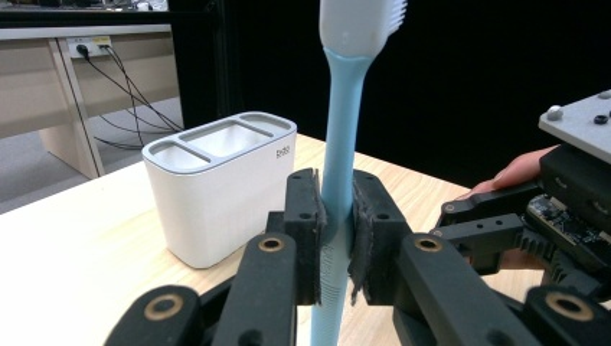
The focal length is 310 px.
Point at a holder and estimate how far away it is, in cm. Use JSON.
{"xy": [216, 188], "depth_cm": 26.2}
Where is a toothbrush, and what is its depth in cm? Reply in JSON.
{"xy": [339, 144], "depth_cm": 8.4}
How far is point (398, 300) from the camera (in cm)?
7.5
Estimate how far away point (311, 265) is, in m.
0.079
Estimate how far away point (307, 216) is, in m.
0.080
